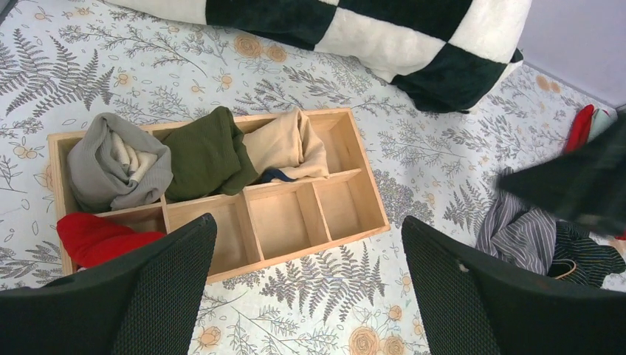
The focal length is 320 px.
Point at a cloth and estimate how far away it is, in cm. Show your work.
Pixel: (105, 188)
Edge pixels: (112, 114), (126, 208)
Apparent size = √((126 - 112)² + (208 - 114)²) = 95 px
Real size ≈ 7.9 cm
Distance = focal length × real size / apparent size = 320 × 7.9 / 95 = 26.6 cm
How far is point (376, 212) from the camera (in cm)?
37.7
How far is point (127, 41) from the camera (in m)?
0.375
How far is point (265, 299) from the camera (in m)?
0.344
